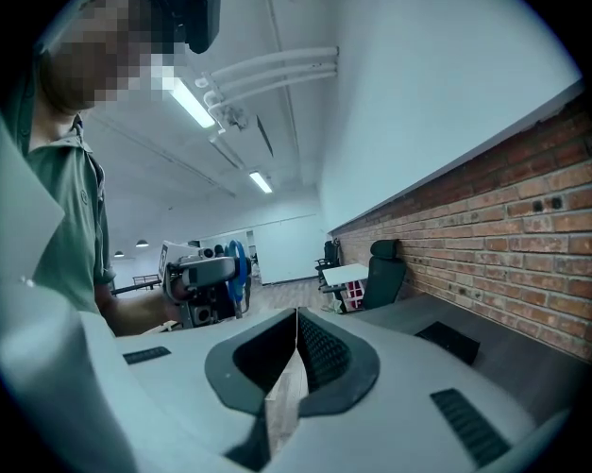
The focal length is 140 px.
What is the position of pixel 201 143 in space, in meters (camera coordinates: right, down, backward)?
(-1.711, -1.676, -2.060)

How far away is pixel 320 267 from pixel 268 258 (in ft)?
5.395

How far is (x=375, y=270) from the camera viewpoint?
1130 millimetres

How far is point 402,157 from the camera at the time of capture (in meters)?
0.571

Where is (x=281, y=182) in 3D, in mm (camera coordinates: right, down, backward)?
(-415, -1570, -4013)

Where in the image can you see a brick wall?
[523, 185]

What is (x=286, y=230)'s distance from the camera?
4308 mm

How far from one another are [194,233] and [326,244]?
4624mm

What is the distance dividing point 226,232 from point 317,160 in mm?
3596

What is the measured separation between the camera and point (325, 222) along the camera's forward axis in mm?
4017

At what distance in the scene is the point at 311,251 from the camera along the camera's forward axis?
4.238m

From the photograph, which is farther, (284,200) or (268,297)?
(284,200)

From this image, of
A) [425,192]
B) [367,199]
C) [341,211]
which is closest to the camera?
[425,192]

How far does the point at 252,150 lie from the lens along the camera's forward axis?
1870 mm

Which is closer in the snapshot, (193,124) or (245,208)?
(193,124)

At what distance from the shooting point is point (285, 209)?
14.134ft

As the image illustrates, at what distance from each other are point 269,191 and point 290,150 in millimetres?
1315

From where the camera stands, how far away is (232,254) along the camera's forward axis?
16.7 centimetres
